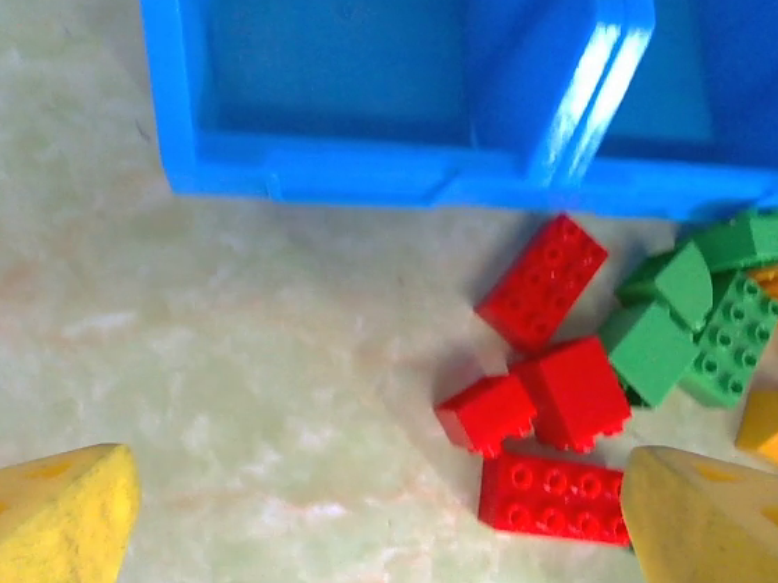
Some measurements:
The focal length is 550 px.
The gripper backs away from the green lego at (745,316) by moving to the left.
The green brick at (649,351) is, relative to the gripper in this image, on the right.
